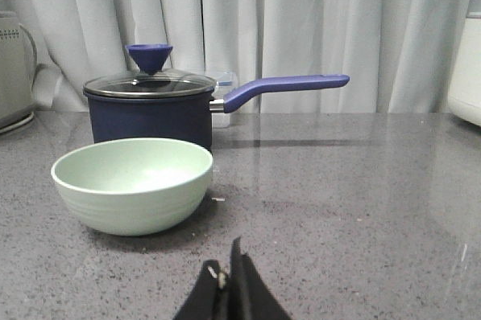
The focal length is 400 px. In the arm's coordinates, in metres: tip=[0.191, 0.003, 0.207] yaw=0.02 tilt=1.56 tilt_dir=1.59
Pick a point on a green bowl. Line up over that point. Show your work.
Green bowl: pixel (131, 184)
Where the gripper would land: below the image
Gap right in the image ≈ -0.100 m
Gap up in the image ≈ 0.273 m
Image right, in the arm's axes = (cos(yaw), sin(yaw)) = (cos(0.02), sin(0.02)) = (1.000, 0.020)
Image up, in the arm's axes = (-sin(yaw), cos(yaw)) = (-0.020, 1.000)
Move = gap right · image right + gap up · image up = -0.100 · (1.000, 0.020) + 0.273 · (-0.020, 1.000) = (-0.105, 0.271) m
Target = tip + move = (0.191, 0.003) + (-0.105, 0.271) = (0.086, 0.274) m
Length of the move = √((-0.105)² + 0.271²) = 0.291 m
Lined up before the move (within 0.02 m)? 0.291 ≥ 0.02, so no
